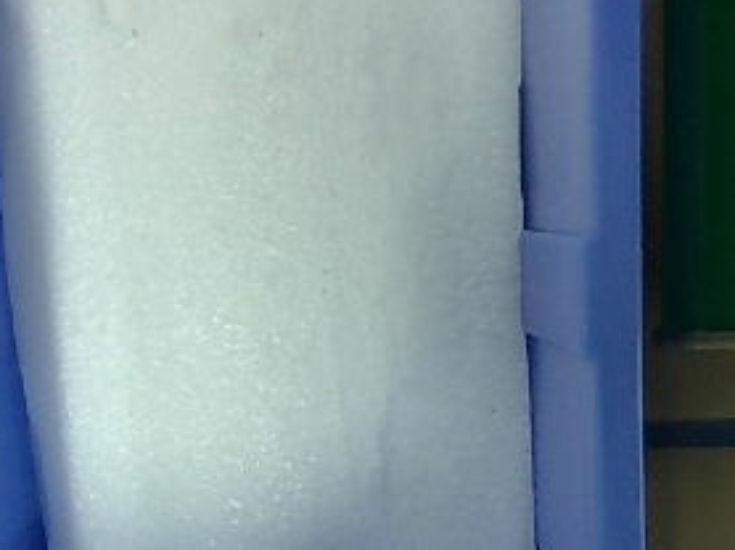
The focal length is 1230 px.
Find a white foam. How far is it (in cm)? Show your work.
Location: (252, 1)
Edges: (7, 223), (516, 188)
Size in the image = sqrt((516 - 7)^2 + (223 - 188)^2) = 510 px
Physical size: about 16.5 cm
Distance = focal length * physical size / size in the image = 1230 * 16.5 / 510 = 39.8 cm
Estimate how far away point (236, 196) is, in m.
0.400
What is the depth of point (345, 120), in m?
0.395
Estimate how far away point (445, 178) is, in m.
0.397
